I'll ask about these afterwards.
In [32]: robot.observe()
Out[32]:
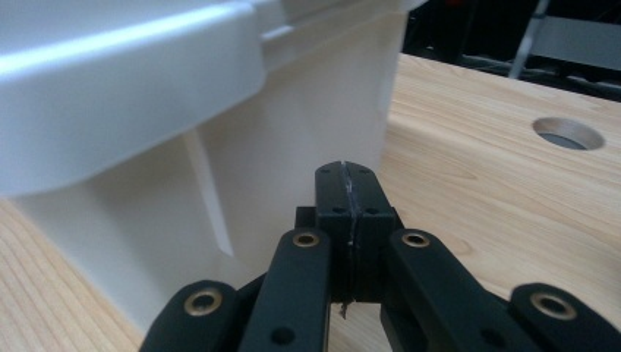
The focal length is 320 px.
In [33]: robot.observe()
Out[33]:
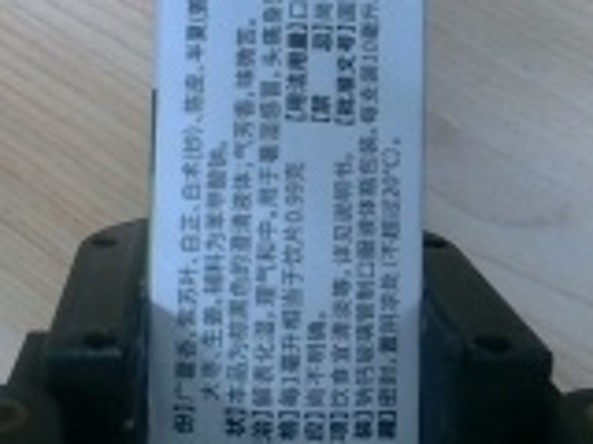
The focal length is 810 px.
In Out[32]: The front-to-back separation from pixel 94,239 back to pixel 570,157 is 7 inches.
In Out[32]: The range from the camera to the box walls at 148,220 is 3 inches.
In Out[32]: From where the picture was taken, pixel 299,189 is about 4 inches away.
